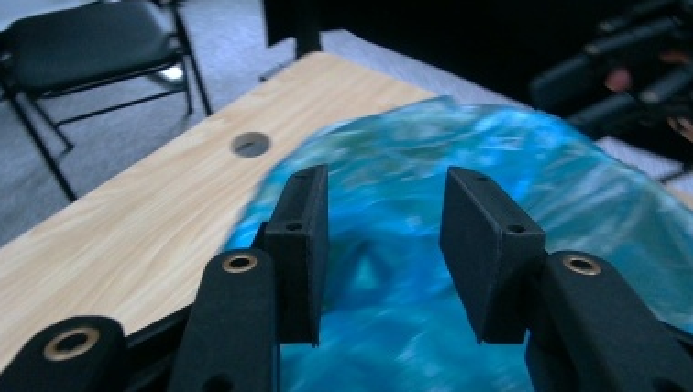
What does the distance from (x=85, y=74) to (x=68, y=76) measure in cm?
3.3

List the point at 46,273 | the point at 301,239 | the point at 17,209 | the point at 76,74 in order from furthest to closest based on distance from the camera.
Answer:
the point at 17,209, the point at 76,74, the point at 46,273, the point at 301,239

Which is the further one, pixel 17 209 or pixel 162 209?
pixel 17 209

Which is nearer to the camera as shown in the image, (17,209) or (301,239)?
(301,239)

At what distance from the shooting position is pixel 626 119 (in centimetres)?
23.0

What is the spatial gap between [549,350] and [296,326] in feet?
0.15

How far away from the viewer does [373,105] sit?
22.32 inches

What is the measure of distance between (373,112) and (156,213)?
305 mm

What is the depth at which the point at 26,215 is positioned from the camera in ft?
3.78

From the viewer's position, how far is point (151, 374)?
0.205ft

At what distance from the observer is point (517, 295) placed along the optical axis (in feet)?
0.26

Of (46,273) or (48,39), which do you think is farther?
(48,39)

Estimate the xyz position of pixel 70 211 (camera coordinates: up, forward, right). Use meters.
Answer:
(-0.016, 0.419, -0.291)

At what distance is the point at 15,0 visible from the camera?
1.35 m

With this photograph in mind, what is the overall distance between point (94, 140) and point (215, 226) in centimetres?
122.9

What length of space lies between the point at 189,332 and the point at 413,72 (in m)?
1.61

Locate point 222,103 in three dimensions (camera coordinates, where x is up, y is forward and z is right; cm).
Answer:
(36.0, 153.4, -48.0)

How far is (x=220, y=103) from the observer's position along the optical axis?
1534 mm

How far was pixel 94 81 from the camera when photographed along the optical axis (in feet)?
3.01

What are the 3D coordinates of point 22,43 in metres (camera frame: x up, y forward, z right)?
(0.376, 0.961, -0.793)

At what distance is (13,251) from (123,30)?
847 mm

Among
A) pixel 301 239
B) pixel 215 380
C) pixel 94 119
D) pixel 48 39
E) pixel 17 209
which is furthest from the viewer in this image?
pixel 94 119

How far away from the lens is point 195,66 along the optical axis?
3.490ft
